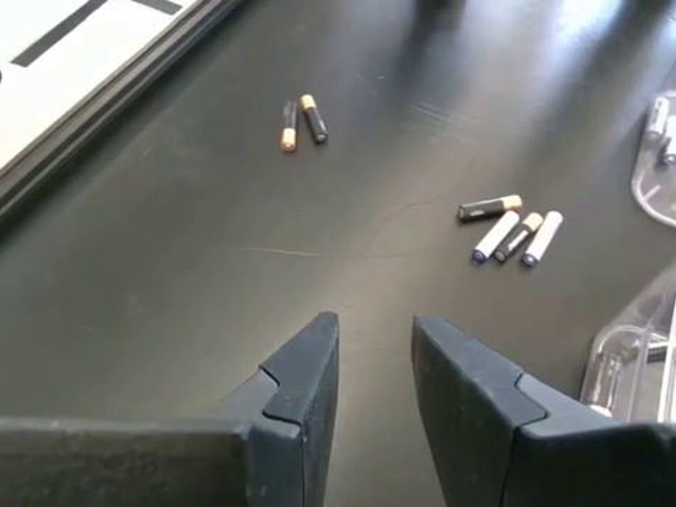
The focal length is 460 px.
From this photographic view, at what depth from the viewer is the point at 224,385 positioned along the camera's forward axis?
264mm

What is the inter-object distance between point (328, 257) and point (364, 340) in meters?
0.061

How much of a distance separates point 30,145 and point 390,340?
0.289m

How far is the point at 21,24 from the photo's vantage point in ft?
5.637

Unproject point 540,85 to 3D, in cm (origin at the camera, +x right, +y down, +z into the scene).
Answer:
(17.3, -14.4, 39.0)

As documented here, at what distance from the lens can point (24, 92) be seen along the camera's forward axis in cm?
154.9

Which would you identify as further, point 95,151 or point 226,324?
point 95,151

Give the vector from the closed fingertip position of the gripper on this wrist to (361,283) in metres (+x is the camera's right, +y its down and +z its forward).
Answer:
(0.006, 0.000, 0.187)

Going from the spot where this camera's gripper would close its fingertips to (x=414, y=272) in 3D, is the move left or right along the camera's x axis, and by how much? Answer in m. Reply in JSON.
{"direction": "right", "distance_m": 0.041}

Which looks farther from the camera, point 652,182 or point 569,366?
point 652,182

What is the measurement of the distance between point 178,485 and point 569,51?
1.584 ft

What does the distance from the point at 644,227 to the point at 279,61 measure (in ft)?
1.041

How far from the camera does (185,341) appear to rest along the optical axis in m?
0.277

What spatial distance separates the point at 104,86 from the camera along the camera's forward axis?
14.00 inches

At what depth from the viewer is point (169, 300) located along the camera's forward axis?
29.0 cm

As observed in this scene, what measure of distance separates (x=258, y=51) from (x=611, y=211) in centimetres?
31.7

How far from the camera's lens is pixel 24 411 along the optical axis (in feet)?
0.838

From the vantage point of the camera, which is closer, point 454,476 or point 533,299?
point 454,476

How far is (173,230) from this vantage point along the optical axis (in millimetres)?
315

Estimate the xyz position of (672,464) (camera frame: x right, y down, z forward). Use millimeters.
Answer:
(26, 17, 35)

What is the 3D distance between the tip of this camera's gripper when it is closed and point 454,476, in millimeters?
37

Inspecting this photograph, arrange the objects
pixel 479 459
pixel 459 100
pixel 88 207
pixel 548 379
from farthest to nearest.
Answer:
pixel 459 100 → pixel 88 207 → pixel 548 379 → pixel 479 459

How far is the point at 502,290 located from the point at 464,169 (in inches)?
3.93

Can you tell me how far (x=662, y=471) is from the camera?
3.6 centimetres

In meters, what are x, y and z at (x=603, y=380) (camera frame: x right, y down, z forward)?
(0.147, 0.070, 0.251)

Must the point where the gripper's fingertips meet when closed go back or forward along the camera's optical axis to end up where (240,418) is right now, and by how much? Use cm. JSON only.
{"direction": "back", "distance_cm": 5.1}

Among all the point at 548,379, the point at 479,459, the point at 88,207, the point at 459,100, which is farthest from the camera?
the point at 459,100
